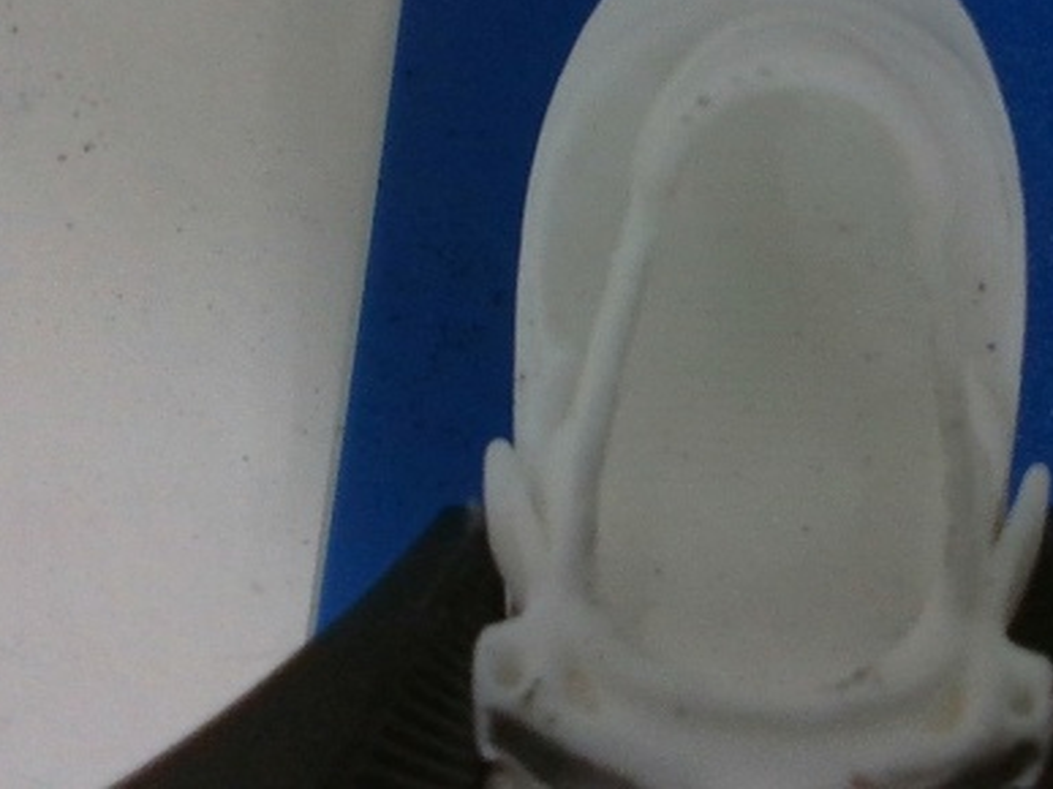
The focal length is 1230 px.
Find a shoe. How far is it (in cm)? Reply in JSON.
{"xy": [765, 553], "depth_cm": 11.5}
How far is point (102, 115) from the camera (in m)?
0.15
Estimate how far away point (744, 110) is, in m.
0.12
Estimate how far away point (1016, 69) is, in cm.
12.6
